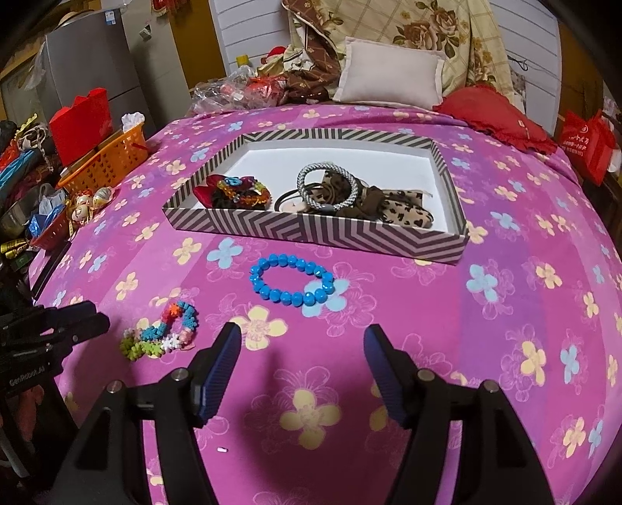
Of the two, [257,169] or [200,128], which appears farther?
[200,128]

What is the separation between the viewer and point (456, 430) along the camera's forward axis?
3.95 inches

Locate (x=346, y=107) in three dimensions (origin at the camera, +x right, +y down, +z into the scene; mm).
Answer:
(120, -411, 510)

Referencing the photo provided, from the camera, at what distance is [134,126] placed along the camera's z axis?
18.19 inches

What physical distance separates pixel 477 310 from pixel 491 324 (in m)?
0.02

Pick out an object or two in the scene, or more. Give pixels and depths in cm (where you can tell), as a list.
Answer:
- multicoloured flower-bead bracelet (163, 332)
- grey braided bangle (327, 187)
- white pillow (389, 74): 60.7 cm
- orange basket (105, 163)
- red bag (587, 144)
- striped box (311, 233): 20.9 cm

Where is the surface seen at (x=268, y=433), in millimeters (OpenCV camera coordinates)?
(-20, 107, 123)

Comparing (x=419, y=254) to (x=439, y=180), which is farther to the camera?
(x=439, y=180)

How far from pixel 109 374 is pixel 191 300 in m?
0.12

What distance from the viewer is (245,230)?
23.3cm

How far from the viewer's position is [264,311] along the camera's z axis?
0.18 meters

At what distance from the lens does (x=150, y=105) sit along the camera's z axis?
122.2cm

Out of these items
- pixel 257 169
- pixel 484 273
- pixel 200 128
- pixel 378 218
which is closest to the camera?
pixel 484 273

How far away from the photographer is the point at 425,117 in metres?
0.41

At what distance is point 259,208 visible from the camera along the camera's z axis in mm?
256

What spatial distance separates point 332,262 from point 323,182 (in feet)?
0.35

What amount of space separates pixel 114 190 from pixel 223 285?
475 mm

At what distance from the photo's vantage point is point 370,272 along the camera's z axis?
193 millimetres
